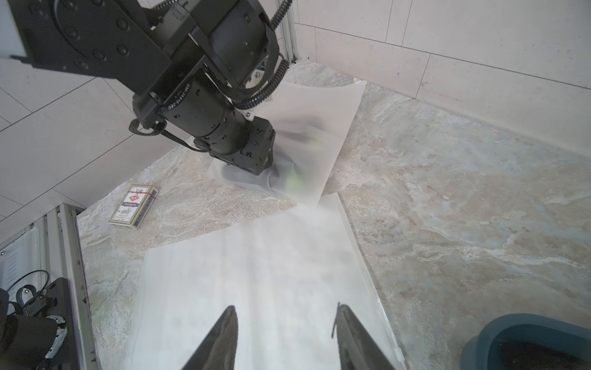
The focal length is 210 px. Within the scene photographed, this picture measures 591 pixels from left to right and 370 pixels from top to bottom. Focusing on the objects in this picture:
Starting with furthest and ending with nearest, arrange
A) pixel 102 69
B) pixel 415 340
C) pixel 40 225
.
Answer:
1. pixel 40 225
2. pixel 415 340
3. pixel 102 69

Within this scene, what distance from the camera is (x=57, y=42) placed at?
13.3 cm

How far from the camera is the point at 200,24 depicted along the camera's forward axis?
0.183 meters

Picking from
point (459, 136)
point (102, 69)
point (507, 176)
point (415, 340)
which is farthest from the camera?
point (459, 136)

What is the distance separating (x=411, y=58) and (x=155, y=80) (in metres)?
0.471

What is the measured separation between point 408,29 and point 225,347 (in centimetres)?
53.8

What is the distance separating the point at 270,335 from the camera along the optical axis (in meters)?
0.275

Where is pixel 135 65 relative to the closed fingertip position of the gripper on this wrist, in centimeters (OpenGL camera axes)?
(-11.9, 14.7, -6.9)

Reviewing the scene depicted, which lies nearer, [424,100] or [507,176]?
[507,176]

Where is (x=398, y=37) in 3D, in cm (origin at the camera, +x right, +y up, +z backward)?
(22.6, 29.7, -41.8)

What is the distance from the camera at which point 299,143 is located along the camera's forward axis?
0.449 m

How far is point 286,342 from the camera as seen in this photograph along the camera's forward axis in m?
0.267

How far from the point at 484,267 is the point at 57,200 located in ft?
2.750

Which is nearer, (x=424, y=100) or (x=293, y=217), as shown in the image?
(x=293, y=217)

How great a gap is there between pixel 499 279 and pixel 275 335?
0.287 metres

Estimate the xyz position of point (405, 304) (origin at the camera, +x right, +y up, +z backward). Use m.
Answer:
(0.151, -0.127, -0.261)

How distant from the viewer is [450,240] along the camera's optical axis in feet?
0.945

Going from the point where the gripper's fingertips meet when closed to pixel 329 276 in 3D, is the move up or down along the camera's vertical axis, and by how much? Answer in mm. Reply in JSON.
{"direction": "down", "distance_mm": 57}

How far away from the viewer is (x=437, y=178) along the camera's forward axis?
338 millimetres

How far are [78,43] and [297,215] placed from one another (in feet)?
0.986

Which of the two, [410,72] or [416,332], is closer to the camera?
[416,332]

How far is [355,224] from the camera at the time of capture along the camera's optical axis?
33.0 cm

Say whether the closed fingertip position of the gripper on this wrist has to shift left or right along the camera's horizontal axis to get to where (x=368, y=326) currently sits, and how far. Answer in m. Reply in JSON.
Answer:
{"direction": "right", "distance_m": 0.102}

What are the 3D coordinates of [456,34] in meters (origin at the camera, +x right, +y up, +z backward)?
(0.287, 0.252, -0.349)

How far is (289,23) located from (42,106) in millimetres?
602

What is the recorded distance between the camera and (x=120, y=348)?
307mm

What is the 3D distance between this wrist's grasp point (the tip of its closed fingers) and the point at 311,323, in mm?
208
